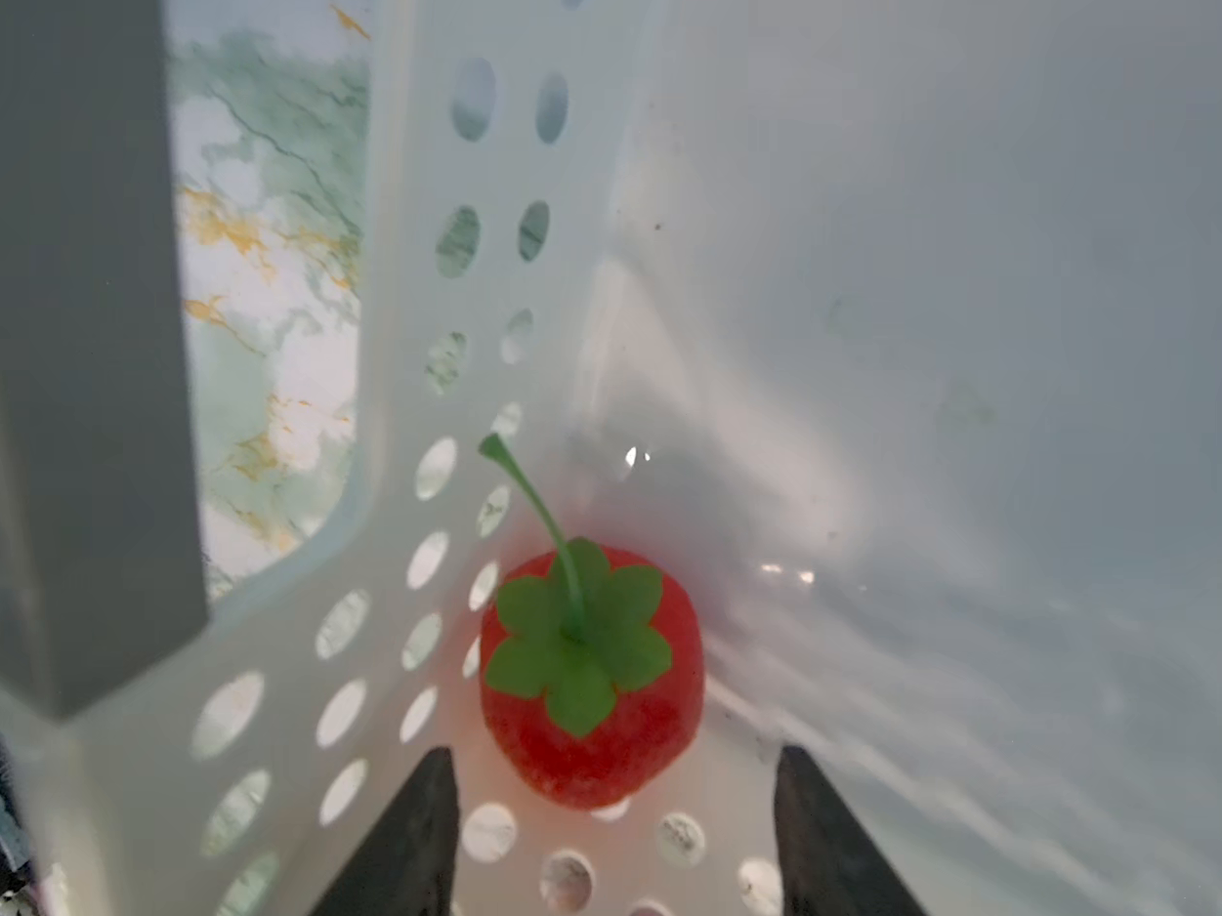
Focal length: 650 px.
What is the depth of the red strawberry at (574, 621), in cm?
11.7
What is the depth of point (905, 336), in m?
0.098
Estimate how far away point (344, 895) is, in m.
0.073
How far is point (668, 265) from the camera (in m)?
0.107
